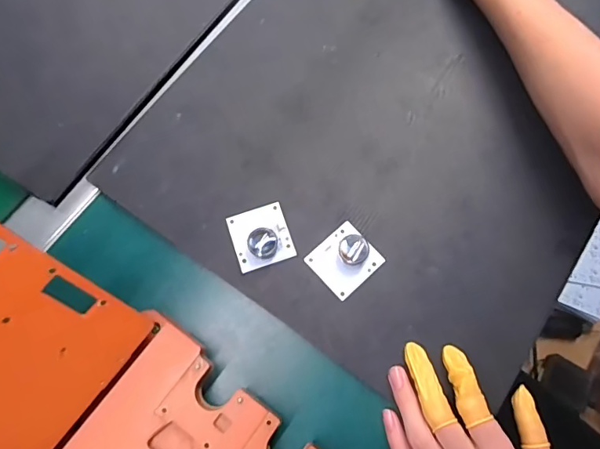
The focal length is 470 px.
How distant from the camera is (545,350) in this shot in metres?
0.899

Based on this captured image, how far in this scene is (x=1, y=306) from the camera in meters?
0.266

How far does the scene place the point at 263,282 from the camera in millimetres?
369

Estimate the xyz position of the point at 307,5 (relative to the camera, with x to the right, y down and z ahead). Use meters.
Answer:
(0.007, -0.202, 0.434)

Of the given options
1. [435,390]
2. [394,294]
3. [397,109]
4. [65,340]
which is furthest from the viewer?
[397,109]

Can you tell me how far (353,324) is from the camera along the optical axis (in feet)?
1.175

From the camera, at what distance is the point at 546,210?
377 mm

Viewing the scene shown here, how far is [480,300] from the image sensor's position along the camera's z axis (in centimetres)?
36.2

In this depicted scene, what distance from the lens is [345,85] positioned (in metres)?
0.415

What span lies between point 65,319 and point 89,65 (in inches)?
9.25

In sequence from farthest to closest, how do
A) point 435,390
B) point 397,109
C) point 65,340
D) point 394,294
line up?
point 397,109 → point 394,294 → point 435,390 → point 65,340

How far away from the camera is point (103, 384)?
30.9cm

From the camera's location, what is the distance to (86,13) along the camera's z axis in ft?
1.412

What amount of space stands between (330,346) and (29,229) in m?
0.248

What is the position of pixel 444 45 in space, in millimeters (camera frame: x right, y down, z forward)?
(135, -166, 429)

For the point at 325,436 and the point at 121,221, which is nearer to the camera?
the point at 325,436

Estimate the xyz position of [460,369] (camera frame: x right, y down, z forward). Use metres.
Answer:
(0.115, 0.104, 0.332)

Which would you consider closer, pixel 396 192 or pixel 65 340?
pixel 65 340

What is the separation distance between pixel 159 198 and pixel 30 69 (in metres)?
0.157

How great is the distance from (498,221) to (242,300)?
0.708 feet

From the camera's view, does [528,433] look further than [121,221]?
No

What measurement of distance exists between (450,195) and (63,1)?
0.381 meters

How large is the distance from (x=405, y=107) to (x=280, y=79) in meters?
0.113
